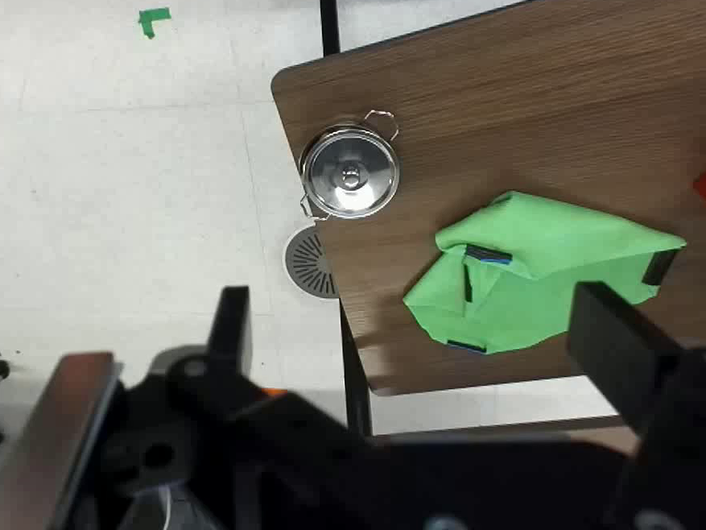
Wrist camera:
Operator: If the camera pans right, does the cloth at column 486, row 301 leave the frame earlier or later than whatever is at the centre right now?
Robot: later
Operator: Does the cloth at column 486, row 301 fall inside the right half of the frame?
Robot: yes
